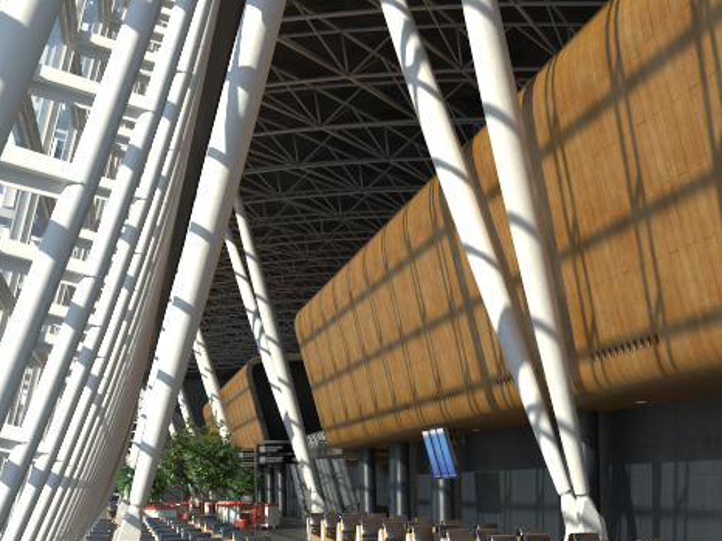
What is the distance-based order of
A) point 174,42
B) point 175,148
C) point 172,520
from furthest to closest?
point 172,520 → point 175,148 → point 174,42

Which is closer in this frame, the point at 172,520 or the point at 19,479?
the point at 19,479

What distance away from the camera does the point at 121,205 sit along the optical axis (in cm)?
898

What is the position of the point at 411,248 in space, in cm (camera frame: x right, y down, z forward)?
(116, -46, 3158)

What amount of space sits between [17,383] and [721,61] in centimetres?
1153

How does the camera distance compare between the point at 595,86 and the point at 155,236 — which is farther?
the point at 595,86

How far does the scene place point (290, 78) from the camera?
54.1 metres

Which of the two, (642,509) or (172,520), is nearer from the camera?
(642,509)

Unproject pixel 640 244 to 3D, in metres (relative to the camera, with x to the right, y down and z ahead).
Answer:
(3.87, -0.37, 19.03)

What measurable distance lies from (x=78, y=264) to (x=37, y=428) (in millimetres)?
1071

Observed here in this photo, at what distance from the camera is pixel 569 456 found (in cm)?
2253

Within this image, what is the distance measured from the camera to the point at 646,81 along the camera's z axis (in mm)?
17788

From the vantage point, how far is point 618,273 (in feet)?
65.6

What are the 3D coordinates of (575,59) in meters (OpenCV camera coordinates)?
(3.07, -2.96, 20.05)

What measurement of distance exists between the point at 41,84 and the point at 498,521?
2663 centimetres

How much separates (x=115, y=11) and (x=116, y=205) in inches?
246

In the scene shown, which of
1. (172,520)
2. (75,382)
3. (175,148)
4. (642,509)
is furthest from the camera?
(172,520)

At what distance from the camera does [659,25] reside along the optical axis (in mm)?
17138

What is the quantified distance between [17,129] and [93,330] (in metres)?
2.08

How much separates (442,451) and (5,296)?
78.5 feet

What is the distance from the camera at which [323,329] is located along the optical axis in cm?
4554

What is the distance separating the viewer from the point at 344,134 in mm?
64089

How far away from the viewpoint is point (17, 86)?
11.7 ft
